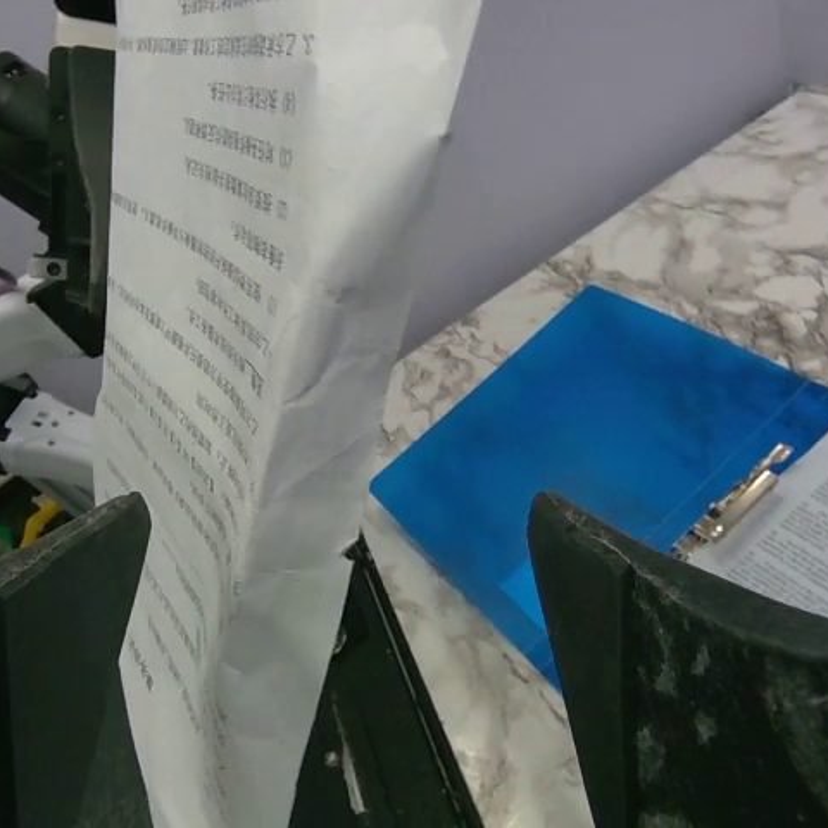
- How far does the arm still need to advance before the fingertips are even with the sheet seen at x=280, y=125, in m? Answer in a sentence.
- The sheet seen at x=280, y=125 lies ahead of the gripper tips, along the gripper axis, by 0.031 m.
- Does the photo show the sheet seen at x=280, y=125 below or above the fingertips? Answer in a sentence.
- The sheet seen at x=280, y=125 appears above the fingertips in the photo.
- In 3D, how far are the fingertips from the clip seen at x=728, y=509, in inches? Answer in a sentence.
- Distance from the claw tips to the clip seen at x=728, y=509 is estimated at 16.8 in.
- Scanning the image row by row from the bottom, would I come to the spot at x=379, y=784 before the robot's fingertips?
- Yes.
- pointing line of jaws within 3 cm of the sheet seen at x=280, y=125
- No.
